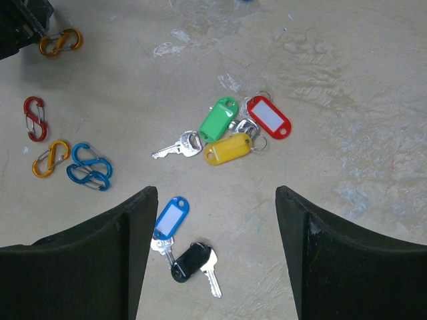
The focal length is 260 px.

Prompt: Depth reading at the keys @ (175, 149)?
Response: That's 26.6 cm.

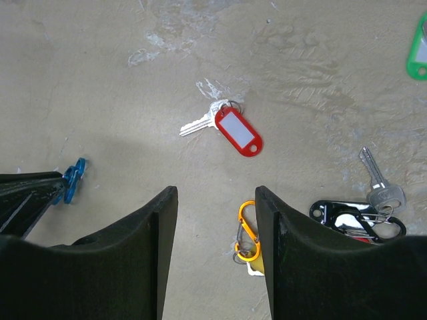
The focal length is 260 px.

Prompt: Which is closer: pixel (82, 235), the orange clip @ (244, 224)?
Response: The orange clip @ (244, 224) is closer.

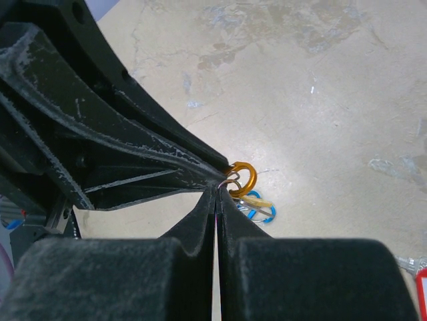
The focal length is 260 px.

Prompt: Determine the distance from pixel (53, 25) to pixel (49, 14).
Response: I'd say 0.3 cm.

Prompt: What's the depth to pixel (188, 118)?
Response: 36.9 cm or so.

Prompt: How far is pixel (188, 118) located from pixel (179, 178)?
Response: Roughly 23.1 cm.

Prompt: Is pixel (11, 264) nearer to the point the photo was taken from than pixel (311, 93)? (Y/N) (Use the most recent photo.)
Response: N.

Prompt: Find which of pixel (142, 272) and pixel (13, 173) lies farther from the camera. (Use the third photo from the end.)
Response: Pixel (13, 173), it's more distant.

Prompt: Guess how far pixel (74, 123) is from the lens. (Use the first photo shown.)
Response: Roughly 28.5 cm.

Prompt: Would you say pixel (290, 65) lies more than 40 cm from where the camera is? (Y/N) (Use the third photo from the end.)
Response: N.

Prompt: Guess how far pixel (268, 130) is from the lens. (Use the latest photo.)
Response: Roughly 31.7 cm from the viewpoint.

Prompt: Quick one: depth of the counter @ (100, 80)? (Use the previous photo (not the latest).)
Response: 25.9 cm from the camera.

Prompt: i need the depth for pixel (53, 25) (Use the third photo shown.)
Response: 9.4 cm or so.

